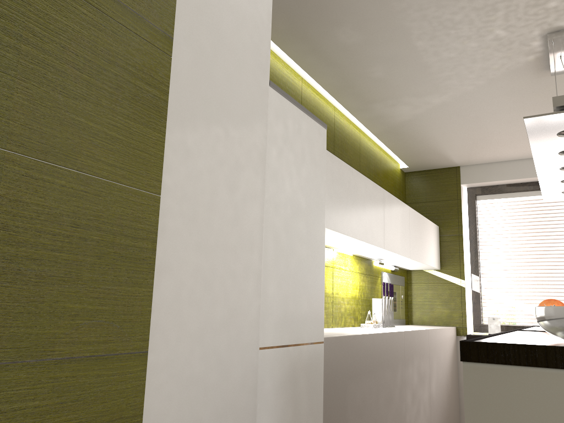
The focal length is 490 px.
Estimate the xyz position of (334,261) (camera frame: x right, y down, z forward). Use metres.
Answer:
(0.37, 0.36, 3.46)

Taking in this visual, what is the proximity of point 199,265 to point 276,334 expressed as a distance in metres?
0.51

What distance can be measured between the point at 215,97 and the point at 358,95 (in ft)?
6.46

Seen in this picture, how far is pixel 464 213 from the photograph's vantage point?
493 cm

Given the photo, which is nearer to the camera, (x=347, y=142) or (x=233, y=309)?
(x=233, y=309)

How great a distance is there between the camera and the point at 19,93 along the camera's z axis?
1009 millimetres

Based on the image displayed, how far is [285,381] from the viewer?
6.08 ft

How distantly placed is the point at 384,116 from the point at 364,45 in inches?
41.3

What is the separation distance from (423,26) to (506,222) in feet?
9.53

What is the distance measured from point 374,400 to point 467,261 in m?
2.69

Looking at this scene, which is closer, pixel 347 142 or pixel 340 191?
pixel 340 191

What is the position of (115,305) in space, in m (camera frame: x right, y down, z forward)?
(-0.40, 0.23, 1.18)

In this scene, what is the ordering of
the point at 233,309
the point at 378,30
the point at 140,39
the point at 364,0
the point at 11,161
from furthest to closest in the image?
the point at 378,30 → the point at 364,0 → the point at 233,309 → the point at 140,39 → the point at 11,161

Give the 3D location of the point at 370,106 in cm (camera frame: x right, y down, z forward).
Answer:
(64, -76, 355)

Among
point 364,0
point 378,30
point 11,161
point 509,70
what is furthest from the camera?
point 509,70

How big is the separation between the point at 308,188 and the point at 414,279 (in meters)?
3.17

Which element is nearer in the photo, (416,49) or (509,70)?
(416,49)

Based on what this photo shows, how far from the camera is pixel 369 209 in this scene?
3193mm

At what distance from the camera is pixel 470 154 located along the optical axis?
14.9 feet

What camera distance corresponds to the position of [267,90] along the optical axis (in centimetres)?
189

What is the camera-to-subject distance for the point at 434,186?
5.03 metres

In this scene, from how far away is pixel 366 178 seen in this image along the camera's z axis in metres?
3.18

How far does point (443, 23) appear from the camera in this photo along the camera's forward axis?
2512 millimetres
